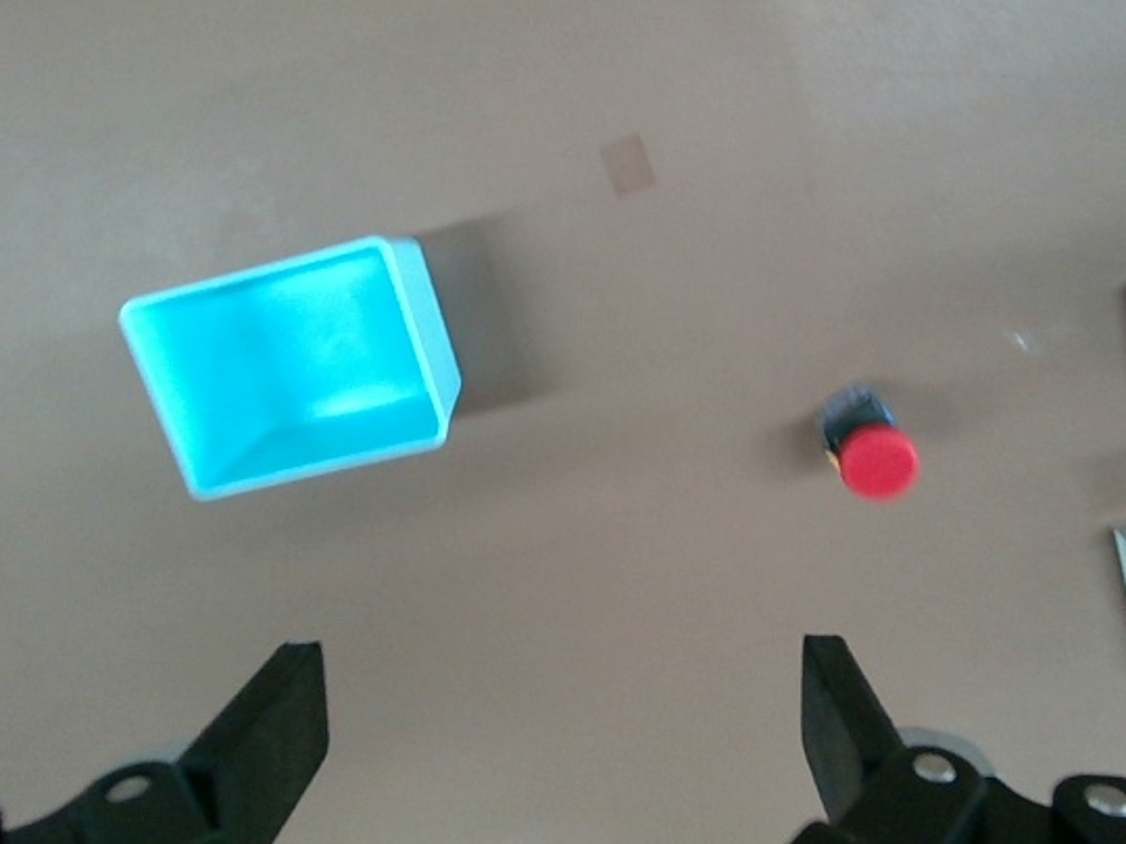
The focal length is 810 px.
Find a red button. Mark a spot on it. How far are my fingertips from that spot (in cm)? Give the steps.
Where the fingertips would meet: at (568, 658), depth ≈ 16.4 cm
Red button: at (878, 459), depth ≈ 40.4 cm
Ahead = object depth - fingertip depth = 40.4 - 16.4 = 24.0 cm
Right of the fingertips ≈ 14.0 cm
Down from the fingertips ≈ -0.9 cm
Straight-line distance = √(ahead² + right² + down²) = √(24.0² + 14.0² + (-0.9)²) = 27.8 cm
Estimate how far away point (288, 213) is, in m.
0.457
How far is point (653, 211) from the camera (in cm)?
45.0
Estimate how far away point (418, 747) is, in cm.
54.2
